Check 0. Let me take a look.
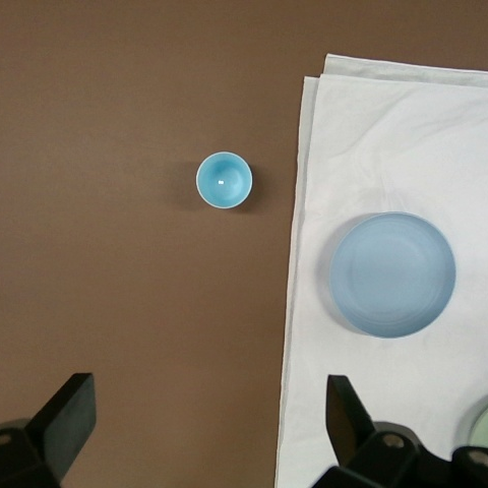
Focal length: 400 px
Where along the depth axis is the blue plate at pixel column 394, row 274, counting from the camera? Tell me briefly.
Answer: Its depth is about 62.4 cm.
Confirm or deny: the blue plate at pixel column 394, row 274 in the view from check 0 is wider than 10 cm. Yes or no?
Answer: Yes.
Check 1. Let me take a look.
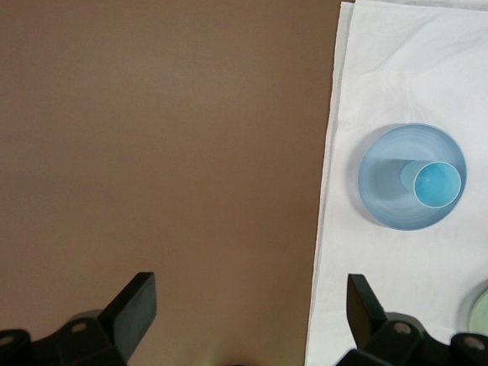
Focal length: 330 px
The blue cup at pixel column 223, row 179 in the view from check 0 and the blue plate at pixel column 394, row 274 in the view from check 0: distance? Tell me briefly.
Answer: About 30.9 cm, straight-line.
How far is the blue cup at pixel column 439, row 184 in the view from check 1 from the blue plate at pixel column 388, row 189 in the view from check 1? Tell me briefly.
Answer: Roughly 9.0 cm.
